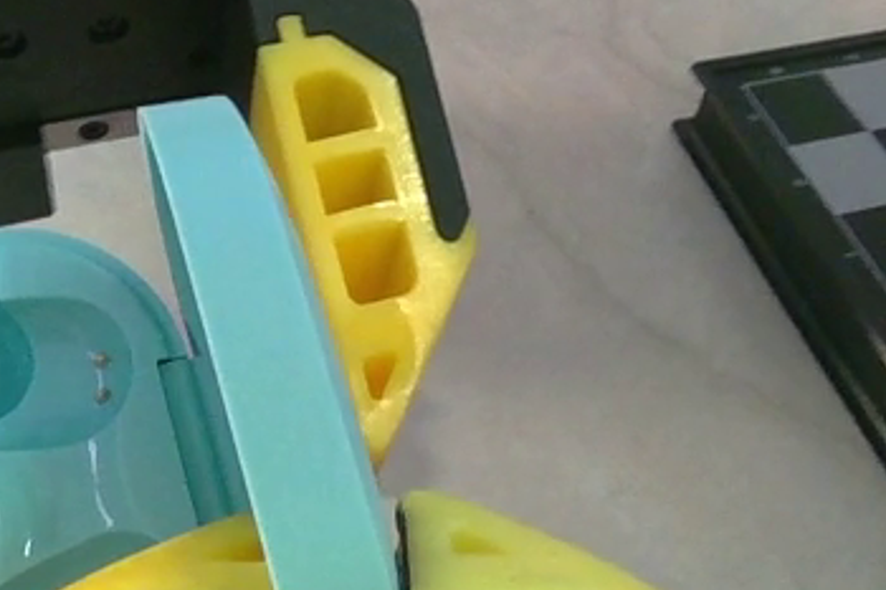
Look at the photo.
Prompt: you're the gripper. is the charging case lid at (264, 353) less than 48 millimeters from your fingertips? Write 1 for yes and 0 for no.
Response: 1

